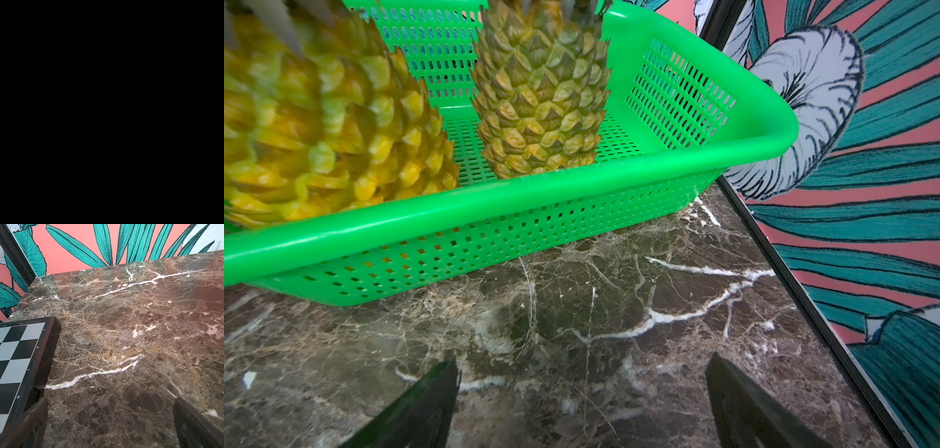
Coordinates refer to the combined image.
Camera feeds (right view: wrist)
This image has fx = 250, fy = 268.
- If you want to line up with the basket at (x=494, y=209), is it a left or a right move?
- left
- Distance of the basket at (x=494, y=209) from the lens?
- 9.4 centimeters
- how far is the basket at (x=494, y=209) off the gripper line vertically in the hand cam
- up: 5.2 centimeters
